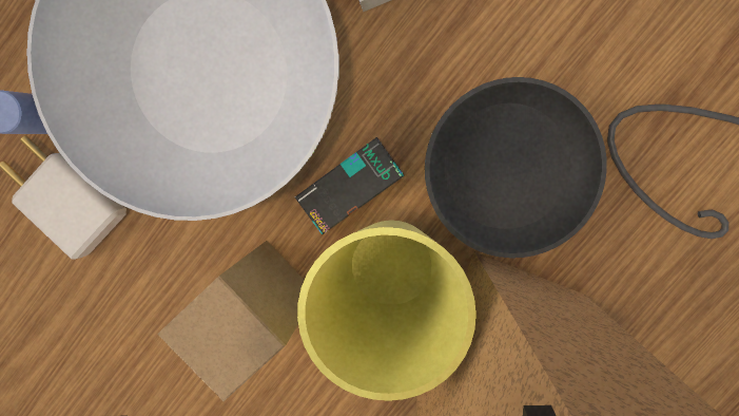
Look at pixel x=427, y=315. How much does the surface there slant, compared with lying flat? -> ~83°
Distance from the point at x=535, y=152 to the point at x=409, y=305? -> ~10 centimeters
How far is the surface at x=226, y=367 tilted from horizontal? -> ~0°
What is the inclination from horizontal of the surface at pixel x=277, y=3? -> ~35°
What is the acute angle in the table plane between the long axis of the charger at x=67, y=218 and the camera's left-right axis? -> ~45°
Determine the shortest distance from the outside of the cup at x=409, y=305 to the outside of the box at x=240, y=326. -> ~1 centimeter
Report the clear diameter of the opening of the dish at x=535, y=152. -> ~8 centimeters
